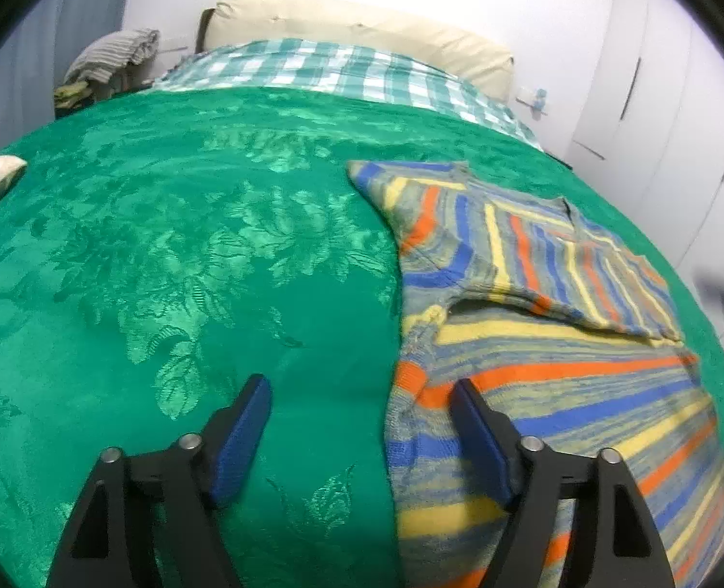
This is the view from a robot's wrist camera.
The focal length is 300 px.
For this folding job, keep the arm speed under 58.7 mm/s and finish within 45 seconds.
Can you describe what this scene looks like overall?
A gripper is reaching over a bed with a shiny green floral cover. A partly folded knitted garment with blue, yellow, orange and grey stripes lies on the right. Behind it are a checked cloth, a cream headboard and white cabinet doors.
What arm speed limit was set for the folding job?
The arm speed must stay under 58.7 mm/s.
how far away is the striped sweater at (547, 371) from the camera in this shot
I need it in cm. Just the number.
11.8
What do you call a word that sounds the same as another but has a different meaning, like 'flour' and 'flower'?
It is called a homophone.
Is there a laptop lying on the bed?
No, there isn't.
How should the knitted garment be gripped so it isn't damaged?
Gently, without snagging or stretching the knit.
